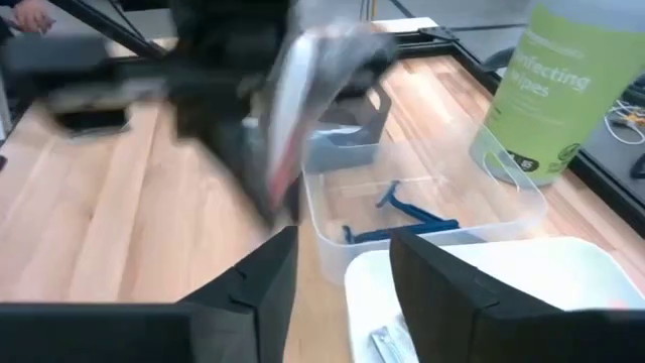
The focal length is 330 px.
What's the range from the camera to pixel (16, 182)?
0.391m

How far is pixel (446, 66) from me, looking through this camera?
0.595m

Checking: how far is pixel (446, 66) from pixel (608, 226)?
0.367m

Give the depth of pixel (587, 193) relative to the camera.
0.381m

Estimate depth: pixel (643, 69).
0.287m

